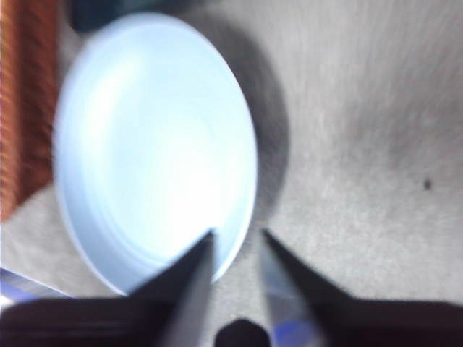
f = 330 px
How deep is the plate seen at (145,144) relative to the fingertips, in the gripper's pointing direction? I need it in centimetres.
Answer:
About 14.4 cm.
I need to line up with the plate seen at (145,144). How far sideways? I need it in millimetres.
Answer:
73 mm to the left, roughly.
